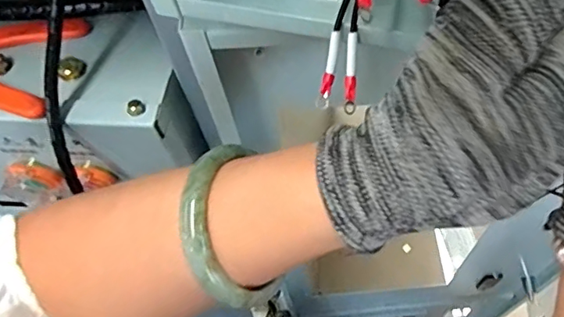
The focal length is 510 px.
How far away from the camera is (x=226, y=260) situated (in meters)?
0.216

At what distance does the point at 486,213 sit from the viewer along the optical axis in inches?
6.06

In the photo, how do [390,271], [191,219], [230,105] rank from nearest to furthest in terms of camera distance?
[191,219] < [230,105] < [390,271]

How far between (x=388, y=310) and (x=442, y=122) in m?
1.000

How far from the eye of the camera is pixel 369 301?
42.05 inches

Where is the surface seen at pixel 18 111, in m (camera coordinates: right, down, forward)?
(-0.193, -0.037, 0.409)

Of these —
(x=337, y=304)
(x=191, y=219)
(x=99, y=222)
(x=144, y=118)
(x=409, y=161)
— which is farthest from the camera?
(x=337, y=304)

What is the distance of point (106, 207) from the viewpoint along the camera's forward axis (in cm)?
25.5

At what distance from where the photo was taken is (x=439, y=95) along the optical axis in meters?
0.146

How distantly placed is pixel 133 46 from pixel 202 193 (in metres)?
0.262

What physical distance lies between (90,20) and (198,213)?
30.9 centimetres

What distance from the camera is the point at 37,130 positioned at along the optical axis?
1.402 ft

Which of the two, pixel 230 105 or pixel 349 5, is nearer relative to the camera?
pixel 349 5

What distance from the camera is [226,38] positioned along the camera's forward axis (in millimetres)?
293

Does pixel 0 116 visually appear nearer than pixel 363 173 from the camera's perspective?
No

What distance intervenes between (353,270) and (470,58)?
1682mm

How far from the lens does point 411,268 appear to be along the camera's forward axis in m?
1.727

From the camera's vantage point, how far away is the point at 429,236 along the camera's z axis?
1687 mm

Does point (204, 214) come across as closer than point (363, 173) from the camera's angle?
No

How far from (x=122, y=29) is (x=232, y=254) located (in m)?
0.306

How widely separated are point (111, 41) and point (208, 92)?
0.166 meters

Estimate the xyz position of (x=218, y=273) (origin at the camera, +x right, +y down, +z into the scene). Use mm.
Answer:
(-25, 46, 220)

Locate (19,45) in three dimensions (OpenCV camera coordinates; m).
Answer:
(-0.214, -0.096, 0.449)
